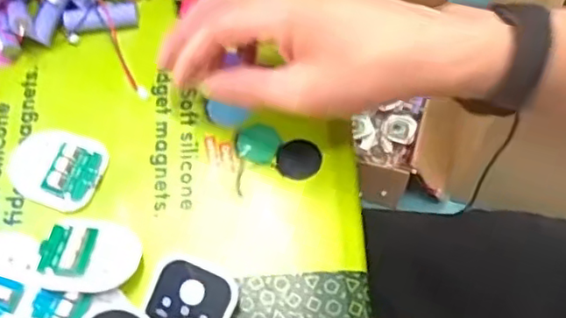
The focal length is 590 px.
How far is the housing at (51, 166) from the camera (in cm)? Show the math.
Edge pixels: (12, 152), (99, 184)
Physical size ≈ 5.8 cm
Size in pixels = sqrt((99 - 12)^2 + (184 - 152)^2) = 93 px
Distance = focal length * physical size / size in pixels = 590 * 5.8 / 93 = 36.8 cm
